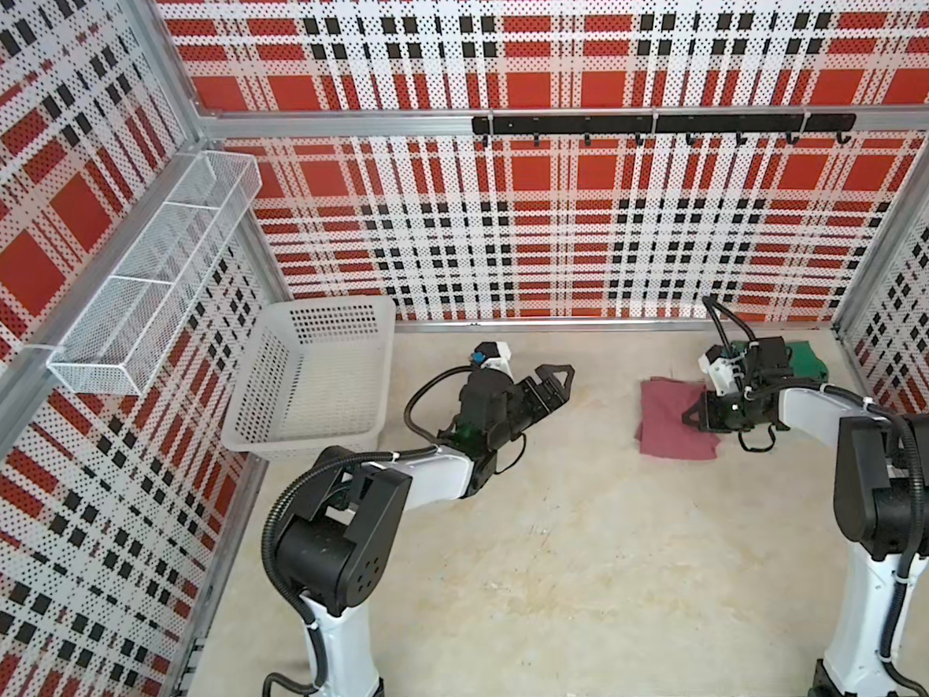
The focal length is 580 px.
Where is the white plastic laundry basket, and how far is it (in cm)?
(315, 373), 115.9 cm
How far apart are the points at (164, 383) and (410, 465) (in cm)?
50.1
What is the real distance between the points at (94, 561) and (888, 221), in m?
1.353
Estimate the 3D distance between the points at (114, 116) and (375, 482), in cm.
64.3
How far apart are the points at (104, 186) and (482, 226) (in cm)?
57.5
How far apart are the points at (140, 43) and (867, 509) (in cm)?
108.9
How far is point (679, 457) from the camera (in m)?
1.028
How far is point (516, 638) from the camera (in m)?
0.844
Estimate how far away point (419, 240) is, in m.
1.126
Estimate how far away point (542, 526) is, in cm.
94.8
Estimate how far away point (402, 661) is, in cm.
82.2
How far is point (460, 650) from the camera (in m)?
0.828
